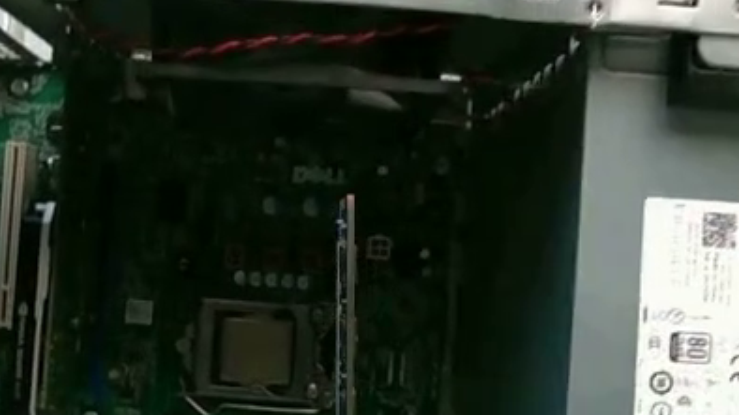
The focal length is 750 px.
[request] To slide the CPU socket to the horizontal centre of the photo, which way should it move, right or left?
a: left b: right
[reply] b
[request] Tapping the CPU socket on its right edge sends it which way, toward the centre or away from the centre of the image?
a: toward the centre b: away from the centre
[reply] b
